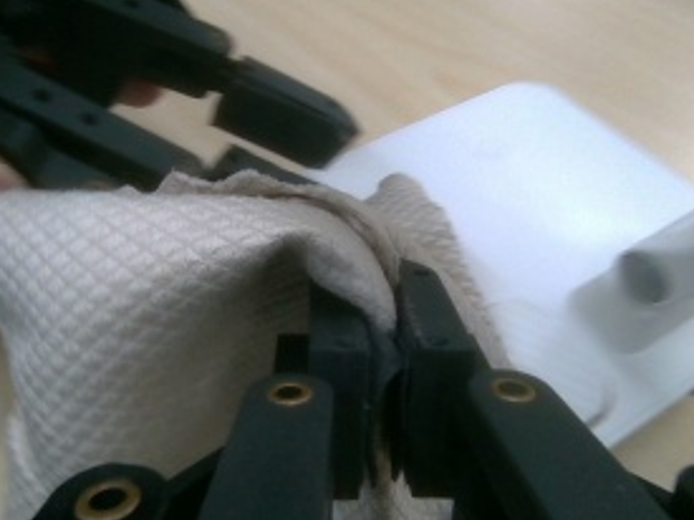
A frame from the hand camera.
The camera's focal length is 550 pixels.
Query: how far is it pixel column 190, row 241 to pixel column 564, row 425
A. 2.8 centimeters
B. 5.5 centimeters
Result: B.
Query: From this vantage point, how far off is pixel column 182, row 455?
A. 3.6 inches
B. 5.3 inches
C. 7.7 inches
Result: A.
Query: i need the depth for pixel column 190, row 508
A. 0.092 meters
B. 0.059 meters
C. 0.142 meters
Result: B.
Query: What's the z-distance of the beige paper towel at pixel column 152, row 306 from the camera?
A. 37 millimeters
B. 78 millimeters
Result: B.
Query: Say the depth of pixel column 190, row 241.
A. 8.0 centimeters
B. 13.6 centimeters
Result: A.
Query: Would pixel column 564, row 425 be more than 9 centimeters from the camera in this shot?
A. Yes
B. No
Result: B.
